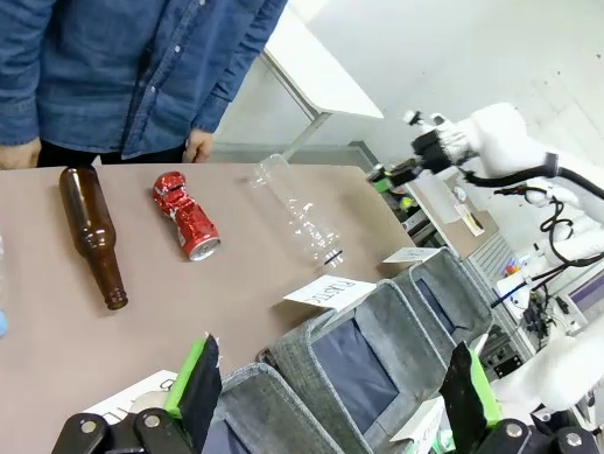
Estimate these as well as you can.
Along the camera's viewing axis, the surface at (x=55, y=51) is fifty-two centimetres out.
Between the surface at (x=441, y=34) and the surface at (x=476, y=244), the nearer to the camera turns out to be the surface at (x=476, y=244).
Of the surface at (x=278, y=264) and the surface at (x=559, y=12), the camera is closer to the surface at (x=278, y=264).
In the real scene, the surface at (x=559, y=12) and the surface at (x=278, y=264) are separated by three hundred fifty-one centimetres, point to point.
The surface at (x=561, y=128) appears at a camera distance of two hundred eighty-nine centimetres.
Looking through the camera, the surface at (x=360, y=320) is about seventy-four centimetres away.
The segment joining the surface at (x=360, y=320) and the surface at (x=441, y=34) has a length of three hundred two centimetres.
